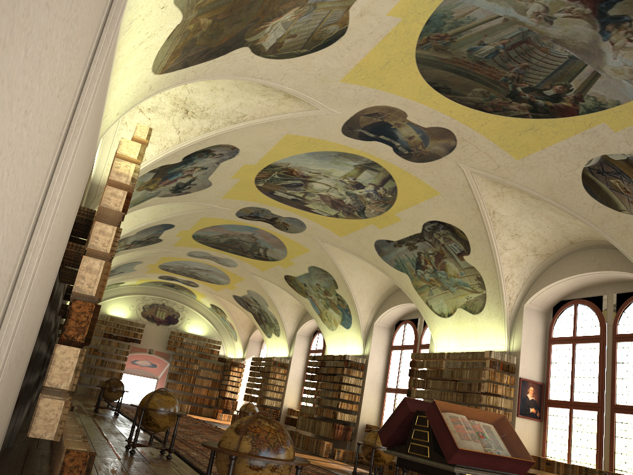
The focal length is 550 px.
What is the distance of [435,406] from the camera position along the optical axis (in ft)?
23.8

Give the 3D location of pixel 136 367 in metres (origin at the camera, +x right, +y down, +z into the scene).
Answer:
(-12.05, 7.97, 36.66)

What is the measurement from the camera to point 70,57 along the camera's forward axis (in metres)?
2.78

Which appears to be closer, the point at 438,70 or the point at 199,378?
the point at 438,70

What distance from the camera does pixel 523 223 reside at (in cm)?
1345

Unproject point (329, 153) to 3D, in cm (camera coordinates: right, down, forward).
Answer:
(31, -228, 1319)

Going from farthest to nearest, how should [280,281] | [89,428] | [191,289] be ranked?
[191,289] → [280,281] → [89,428]

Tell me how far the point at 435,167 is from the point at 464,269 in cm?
396

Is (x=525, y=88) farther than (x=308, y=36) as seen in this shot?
Yes

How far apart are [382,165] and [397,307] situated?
28.7 ft

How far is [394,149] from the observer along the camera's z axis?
1249cm

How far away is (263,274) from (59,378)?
63.2ft

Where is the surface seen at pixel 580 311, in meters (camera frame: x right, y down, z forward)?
(6.86, 1.63, 14.23)

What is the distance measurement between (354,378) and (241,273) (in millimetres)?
8667

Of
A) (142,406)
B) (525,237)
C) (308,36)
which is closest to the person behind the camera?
(308,36)

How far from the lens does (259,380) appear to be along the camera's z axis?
29.0 meters

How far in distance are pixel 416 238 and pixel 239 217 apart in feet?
21.0

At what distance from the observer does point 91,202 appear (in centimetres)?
1093

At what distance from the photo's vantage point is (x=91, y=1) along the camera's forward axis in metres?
2.91

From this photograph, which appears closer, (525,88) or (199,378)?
(525,88)

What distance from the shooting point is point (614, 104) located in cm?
917

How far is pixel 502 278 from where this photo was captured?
14498 mm

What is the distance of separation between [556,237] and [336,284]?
31.8 feet
